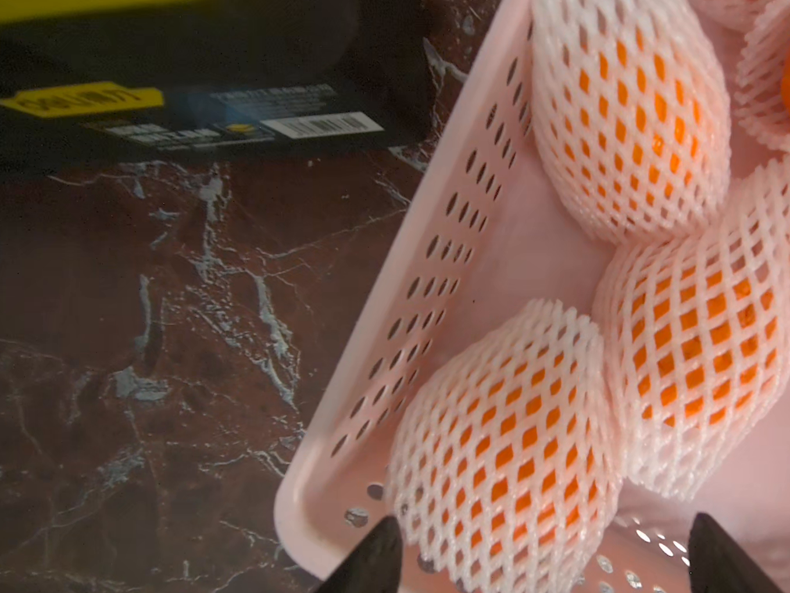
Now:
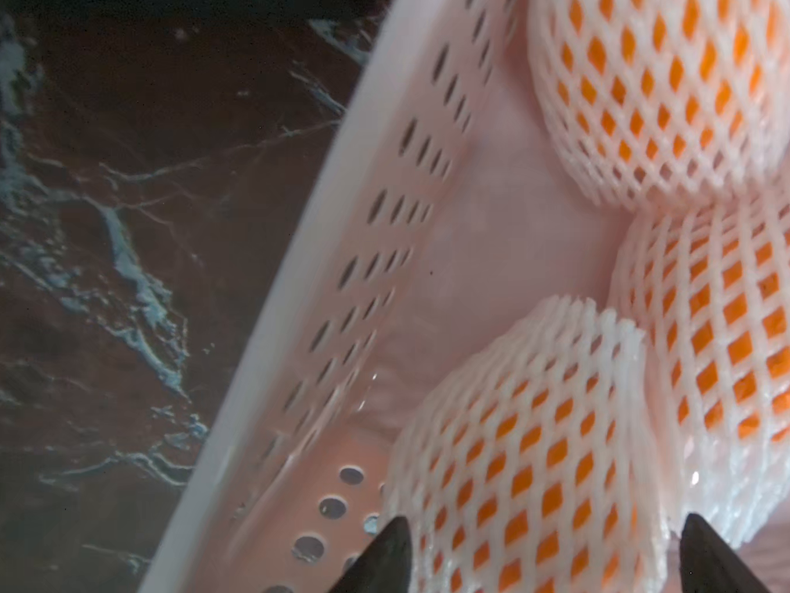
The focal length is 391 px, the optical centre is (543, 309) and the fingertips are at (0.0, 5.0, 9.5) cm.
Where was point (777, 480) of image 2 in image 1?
[713, 449]
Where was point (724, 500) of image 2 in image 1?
[671, 459]
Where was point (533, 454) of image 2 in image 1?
[516, 406]
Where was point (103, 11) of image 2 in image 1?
[269, 156]
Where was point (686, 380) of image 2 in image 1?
[648, 364]
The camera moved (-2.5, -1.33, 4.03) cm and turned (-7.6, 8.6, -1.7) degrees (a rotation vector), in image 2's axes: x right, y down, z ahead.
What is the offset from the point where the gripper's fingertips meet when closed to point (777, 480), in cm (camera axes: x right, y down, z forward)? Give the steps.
In image 1: (713, 449)
Lens distortion: small
Without the rotation = (713, 449) rotated by (7.6, -8.6, 1.7) degrees = (639, 391)
Parallax in x = 639 - 777 = -138 px
Pixels from centre = 639 - 543 = 96 px
Depth = (focal length * move right - pixels from centre * move ahead) / parallax = (391 * (-2.5) - 96 * 4.03) / (-138) = (-977.5 - 386.88) / (-138) = -1364.38 / (-138) = 9.9 cm
Right of the camera ~ 5.9 cm
Down from the camera ~ 4.1 cm
From the fingertips = (right, down, depth) - fingertips = (5.9, 4.1, 9.9) - (0.0, 5.0, 9.5) = (5.9, -0.9, 0.4) cm
Would closing now pinch that exact spot? no
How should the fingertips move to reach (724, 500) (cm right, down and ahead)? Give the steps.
In image 1: (671, 459)
Lens distortion: small
Without the rotation = (671, 459) rotated by (7.6, -8.6, 1.7) degrees = (601, 401)
Parallax in x = 601 - 724 = -123 px
Pixels from centre = 601 - 543 = 58 px
Depth = (focal length * move right - pixels from centre * move ahead) / parallax = (391 * (-2.5) - 58 * 4.03) / (-123) = (-977.5 - 233.74) / (-123) = -1211.24 / (-123) = 9.8 cm
Right of the camera ~ 4.6 cm
Down from the camera ~ 4.5 cm
From the fingertips = (right, down, depth) - fingertips = (4.6, 4.5, 9.8) - (0.0, 5.0, 9.5) = (4.6, -0.5, 0.3) cm
Would closing now pinch that exact spot? maybe
